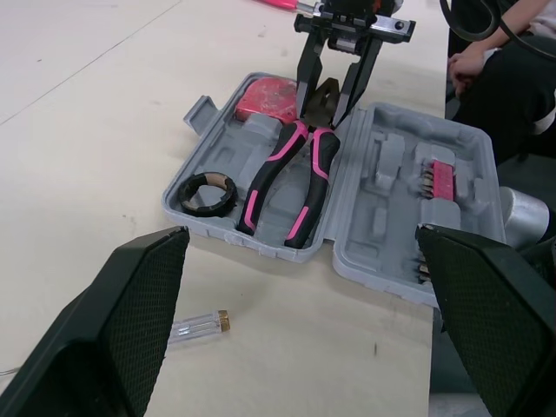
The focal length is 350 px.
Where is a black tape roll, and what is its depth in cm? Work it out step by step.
Pixel: (219, 180)
Opposite edges: (178, 194), (236, 194)
Apparent size = 236 - 178 = 58 px
Actual size ≈ 4.3 cm
Distance from the camera = focal length · actual size / apparent size = 350 · 4.3 / 58 = 25.9 cm
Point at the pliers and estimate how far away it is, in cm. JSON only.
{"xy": [321, 108], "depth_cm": 28.5}
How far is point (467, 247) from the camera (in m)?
0.077
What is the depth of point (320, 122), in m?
0.280
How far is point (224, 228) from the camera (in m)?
0.237
